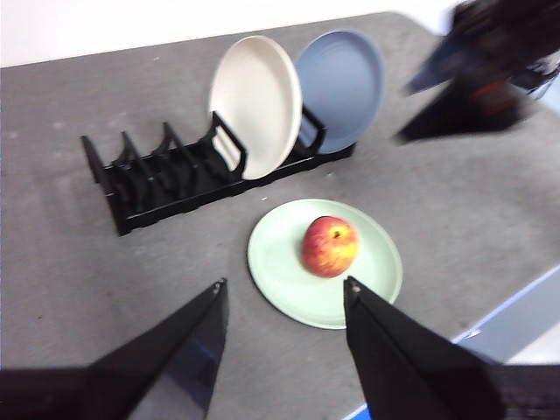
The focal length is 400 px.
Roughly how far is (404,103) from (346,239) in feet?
1.47

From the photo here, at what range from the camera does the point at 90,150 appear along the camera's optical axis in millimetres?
522

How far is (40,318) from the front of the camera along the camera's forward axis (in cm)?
44.6

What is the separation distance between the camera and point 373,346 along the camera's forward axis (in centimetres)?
10.2

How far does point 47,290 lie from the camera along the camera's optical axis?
1.528 feet

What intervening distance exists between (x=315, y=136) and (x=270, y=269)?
24.1 cm

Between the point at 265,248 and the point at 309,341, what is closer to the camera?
the point at 309,341

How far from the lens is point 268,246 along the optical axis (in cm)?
53.9

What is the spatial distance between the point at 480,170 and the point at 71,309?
2.196 feet

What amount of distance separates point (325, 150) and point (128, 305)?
366 millimetres

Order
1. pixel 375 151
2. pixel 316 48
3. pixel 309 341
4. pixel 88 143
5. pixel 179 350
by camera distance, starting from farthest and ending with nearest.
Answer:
1. pixel 375 151
2. pixel 316 48
3. pixel 88 143
4. pixel 309 341
5. pixel 179 350

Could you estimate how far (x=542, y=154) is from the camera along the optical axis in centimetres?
76.5

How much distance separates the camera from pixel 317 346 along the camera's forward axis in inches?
18.23

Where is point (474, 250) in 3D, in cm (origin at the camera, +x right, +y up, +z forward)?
(27.7, -5.9, 58.8)

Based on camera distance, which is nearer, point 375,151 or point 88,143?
point 88,143

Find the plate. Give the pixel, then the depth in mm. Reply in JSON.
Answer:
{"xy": [280, 280], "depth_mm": 509}

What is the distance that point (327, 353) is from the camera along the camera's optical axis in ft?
1.51

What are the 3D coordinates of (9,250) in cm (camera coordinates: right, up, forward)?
(-34.2, -5.0, 49.2)

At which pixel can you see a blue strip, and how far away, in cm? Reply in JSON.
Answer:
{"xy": [516, 298], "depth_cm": 54.4}
